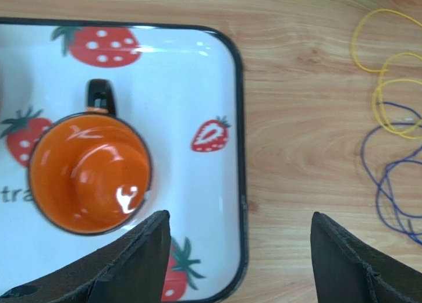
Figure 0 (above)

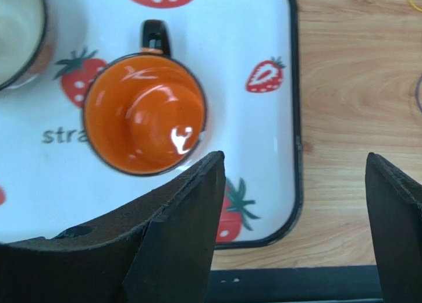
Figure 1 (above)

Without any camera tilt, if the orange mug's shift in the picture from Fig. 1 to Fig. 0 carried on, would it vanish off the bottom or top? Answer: Bottom
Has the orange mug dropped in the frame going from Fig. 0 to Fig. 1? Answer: No
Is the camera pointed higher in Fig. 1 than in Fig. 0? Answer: No
